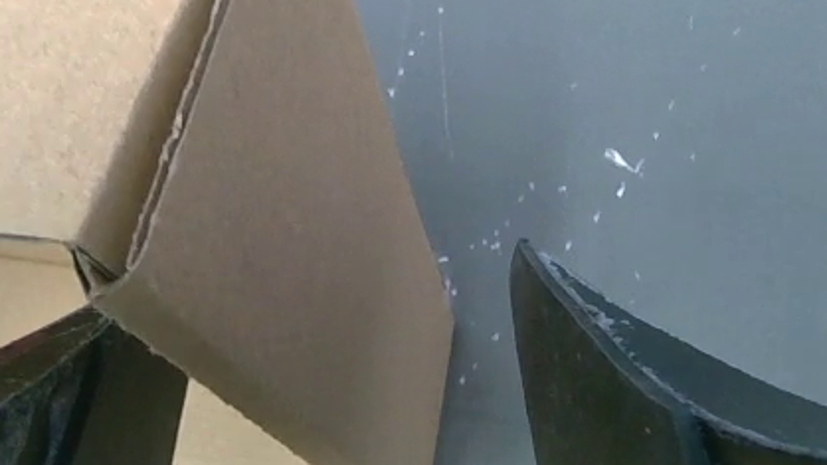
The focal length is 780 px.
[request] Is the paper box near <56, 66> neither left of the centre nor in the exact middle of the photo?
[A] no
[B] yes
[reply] [A]
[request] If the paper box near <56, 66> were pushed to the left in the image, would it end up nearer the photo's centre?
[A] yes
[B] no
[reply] [B]
